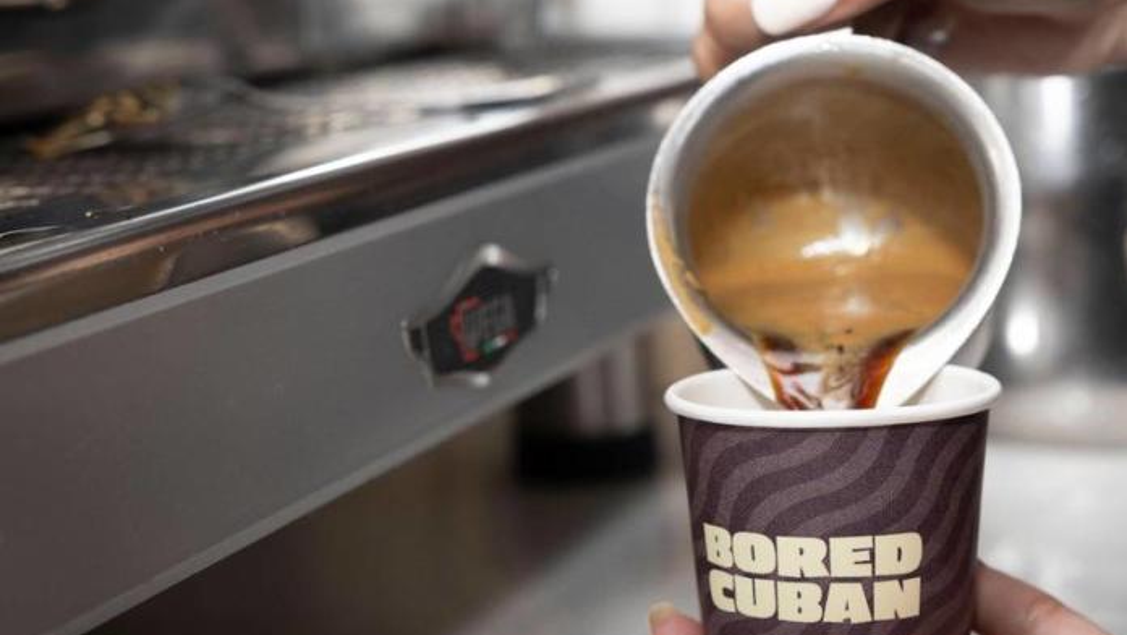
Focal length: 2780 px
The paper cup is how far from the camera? 50.0 cm
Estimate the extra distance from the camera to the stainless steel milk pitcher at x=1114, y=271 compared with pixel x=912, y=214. 25.1 cm
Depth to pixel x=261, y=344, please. 52.7 cm
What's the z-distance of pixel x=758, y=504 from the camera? 50.3 cm
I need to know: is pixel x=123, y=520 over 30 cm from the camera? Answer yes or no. Yes
